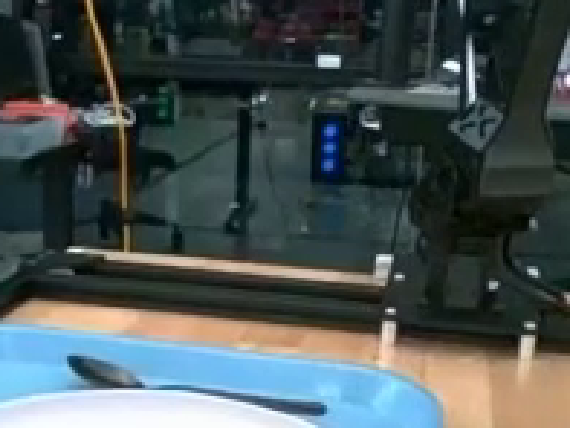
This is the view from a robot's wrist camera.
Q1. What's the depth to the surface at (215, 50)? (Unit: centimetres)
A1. 383 centimetres

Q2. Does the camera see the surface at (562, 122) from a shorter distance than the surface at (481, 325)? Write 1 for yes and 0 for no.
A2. 0

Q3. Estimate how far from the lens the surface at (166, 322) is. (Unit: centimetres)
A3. 77 centimetres

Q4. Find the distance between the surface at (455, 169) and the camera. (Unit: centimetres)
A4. 73 centimetres

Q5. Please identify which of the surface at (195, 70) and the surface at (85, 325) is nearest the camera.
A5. The surface at (85, 325)

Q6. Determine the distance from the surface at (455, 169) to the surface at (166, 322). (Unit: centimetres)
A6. 26 centimetres

